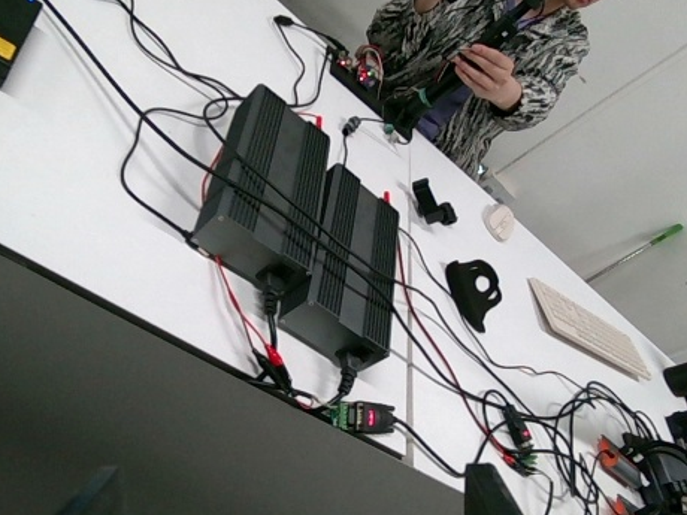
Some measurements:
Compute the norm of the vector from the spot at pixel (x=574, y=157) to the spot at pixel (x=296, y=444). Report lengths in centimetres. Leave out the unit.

217.5

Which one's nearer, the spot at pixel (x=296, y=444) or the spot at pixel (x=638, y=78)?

spot at pixel (x=296, y=444)

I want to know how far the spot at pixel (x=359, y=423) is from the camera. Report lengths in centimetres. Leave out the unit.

60.7

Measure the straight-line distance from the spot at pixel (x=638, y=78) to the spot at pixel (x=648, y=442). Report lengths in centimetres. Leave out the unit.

159.0

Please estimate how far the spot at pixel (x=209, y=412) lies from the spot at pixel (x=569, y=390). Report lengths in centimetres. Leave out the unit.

77.4

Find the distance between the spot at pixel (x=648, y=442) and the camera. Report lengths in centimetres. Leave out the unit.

100.8

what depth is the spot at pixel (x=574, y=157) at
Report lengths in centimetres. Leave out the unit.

239.2

